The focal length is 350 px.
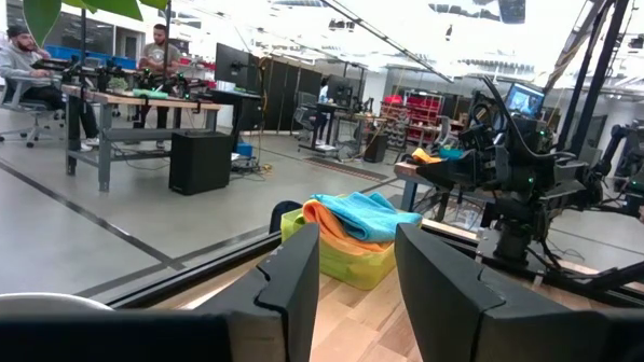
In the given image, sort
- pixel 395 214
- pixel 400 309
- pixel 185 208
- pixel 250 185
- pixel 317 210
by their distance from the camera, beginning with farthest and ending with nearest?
pixel 250 185 → pixel 185 208 → pixel 395 214 → pixel 317 210 → pixel 400 309

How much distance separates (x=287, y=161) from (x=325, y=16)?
2.291 meters

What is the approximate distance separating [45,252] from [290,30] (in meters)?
4.507

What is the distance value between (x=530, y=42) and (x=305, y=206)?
542.3 cm

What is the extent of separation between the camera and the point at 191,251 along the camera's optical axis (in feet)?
7.666

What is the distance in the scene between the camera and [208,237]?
2.565 m

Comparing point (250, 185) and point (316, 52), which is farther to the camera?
point (316, 52)

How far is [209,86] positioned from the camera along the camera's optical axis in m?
3.934

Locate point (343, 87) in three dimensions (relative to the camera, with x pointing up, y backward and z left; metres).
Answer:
(1.485, -5.549, -0.345)

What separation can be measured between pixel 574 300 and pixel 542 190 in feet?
0.688

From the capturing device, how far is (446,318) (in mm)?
72

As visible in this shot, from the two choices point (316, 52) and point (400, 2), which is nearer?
point (400, 2)

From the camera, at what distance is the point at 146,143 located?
3924 mm

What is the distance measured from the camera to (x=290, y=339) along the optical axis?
0.206ft

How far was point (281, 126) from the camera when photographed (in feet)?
19.104

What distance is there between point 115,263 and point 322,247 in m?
1.958

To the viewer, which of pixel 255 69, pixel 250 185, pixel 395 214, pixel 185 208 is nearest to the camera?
pixel 395 214

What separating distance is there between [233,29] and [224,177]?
2.780 meters

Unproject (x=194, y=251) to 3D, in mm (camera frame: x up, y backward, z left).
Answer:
(-470, -2342, 845)

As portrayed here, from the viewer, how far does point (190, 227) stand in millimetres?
2684

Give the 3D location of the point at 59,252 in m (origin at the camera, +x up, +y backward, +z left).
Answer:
(-0.423, -2.080, 1.544)

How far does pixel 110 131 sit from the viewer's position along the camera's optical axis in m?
3.138

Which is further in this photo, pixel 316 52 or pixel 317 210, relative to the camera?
pixel 316 52
